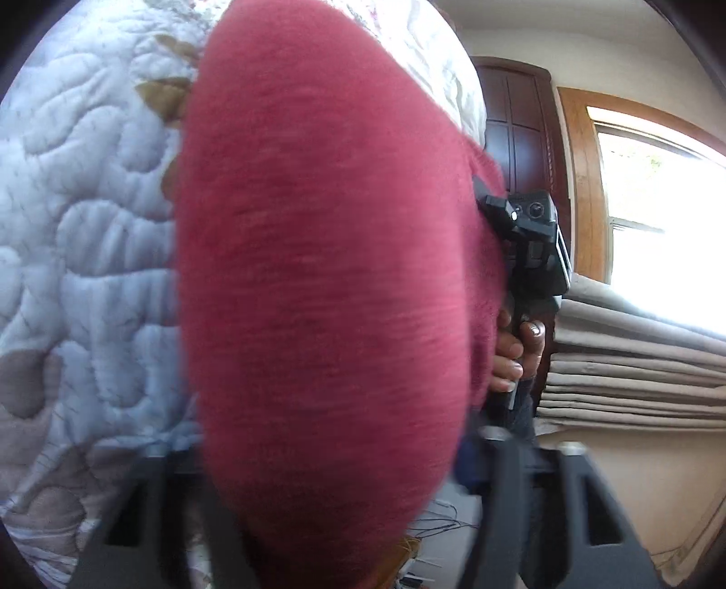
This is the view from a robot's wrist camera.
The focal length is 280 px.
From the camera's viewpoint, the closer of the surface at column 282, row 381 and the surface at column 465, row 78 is the surface at column 282, row 381.
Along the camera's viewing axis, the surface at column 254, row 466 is 2 inches out.
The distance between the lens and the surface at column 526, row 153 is 33 inches.
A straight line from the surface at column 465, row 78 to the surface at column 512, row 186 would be 17 inches long.
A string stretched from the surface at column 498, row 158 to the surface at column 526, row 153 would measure 5 inches.
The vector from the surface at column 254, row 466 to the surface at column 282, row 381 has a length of 1 inch.
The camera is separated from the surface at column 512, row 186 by 34 inches.
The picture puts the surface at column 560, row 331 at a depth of 32 inches.
